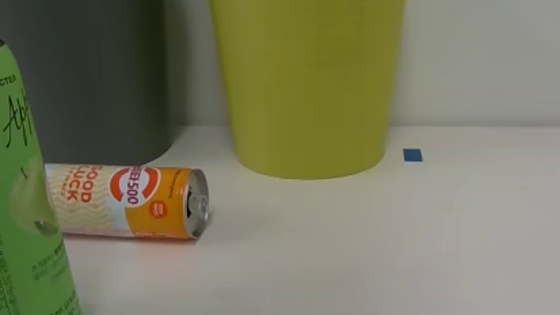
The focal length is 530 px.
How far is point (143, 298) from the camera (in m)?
0.339
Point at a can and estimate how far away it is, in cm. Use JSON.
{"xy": [80, 200], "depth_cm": 38.1}
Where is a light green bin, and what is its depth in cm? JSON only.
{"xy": [308, 27], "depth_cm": 43.8}
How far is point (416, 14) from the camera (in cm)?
60.1
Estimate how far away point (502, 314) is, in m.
0.324
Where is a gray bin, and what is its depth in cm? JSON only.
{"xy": [84, 15], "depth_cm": 45.4}
